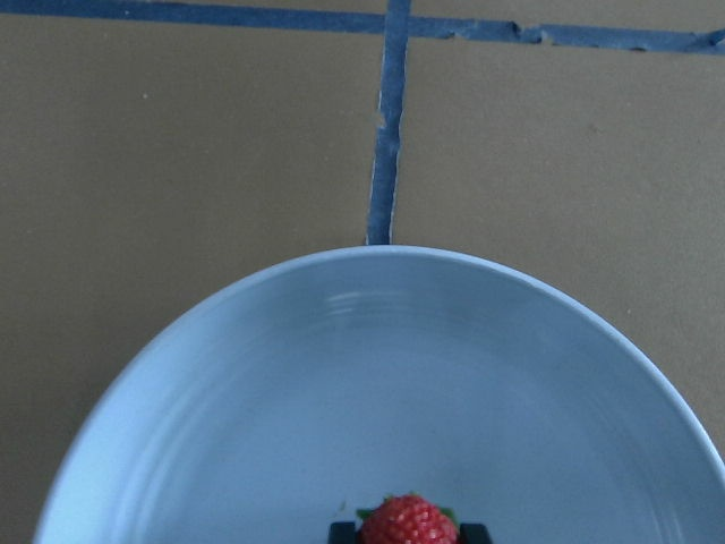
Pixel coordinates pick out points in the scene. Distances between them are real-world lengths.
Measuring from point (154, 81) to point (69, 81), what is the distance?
3.5cm

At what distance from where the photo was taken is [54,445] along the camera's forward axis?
0.584 ft

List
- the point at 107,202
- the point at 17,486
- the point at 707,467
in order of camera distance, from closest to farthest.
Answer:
the point at 707,467 < the point at 17,486 < the point at 107,202

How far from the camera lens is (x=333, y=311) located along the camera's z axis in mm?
174

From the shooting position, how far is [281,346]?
0.571ft

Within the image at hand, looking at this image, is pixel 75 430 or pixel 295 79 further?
pixel 295 79

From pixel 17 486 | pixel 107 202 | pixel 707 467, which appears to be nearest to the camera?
pixel 707 467

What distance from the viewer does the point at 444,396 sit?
17.5cm

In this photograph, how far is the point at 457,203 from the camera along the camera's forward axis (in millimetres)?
196

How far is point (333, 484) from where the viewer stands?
17.0 cm

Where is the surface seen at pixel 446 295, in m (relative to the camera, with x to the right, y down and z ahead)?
(0.027, 0.008, 0.170)

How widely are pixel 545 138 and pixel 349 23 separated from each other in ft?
0.30

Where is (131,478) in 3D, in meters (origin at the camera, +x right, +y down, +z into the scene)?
(-0.071, 0.064, 0.159)

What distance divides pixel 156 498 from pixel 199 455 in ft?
0.06

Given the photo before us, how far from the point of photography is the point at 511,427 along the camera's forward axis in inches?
6.78

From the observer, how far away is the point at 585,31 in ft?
0.70

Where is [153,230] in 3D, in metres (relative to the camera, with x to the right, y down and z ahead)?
(-0.079, -0.015, 0.196)

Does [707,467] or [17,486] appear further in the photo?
[17,486]

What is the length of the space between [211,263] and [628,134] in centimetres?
16.5

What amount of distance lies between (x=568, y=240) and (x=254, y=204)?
0.12 meters

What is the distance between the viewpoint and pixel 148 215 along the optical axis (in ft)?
0.65

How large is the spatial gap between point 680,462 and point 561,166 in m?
0.11

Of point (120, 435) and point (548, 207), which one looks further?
point (548, 207)
